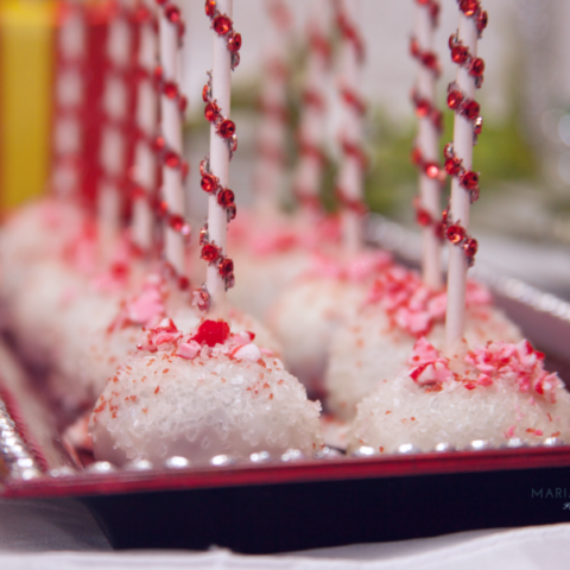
Camera-to-red peppermint chunk located at (211, 333) range (centimetres)? -> 19.7 cm.
length the white truffle ball located at (202, 405) please
Measure in centimetres. -> 3.8 cm.
